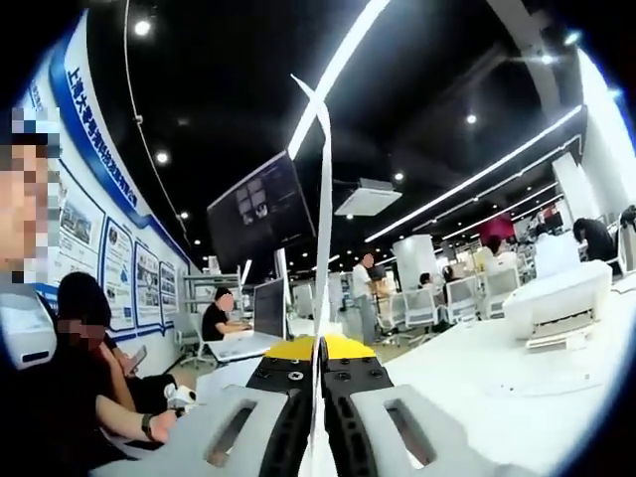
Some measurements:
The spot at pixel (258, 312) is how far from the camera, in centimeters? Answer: 89.5
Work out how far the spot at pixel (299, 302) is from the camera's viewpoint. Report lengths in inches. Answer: 161.3
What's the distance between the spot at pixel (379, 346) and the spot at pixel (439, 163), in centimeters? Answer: 331.5
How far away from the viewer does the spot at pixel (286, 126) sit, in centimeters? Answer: 212.1
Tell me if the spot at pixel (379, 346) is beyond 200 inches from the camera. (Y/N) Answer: N
